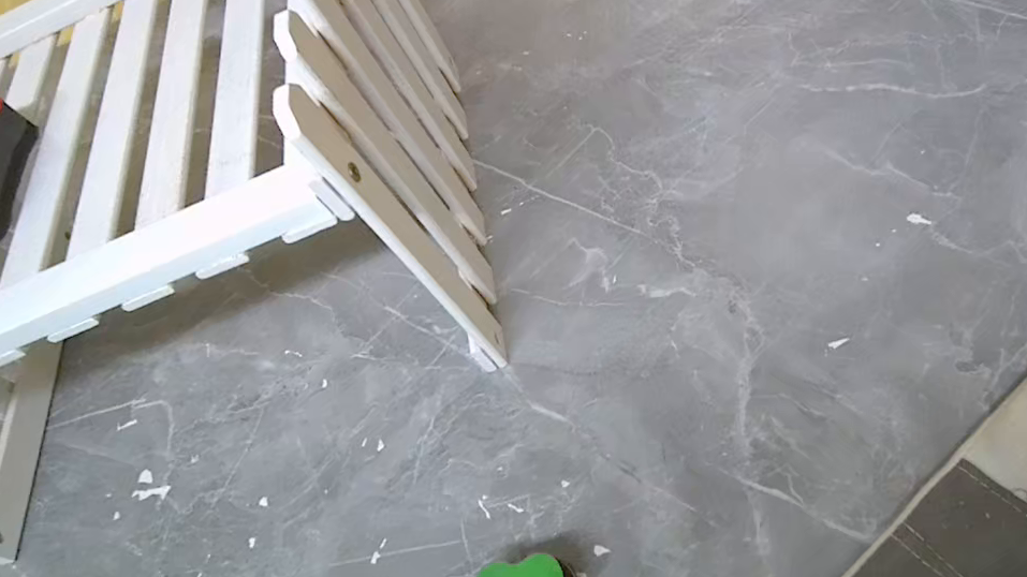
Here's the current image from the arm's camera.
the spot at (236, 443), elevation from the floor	0.0cm
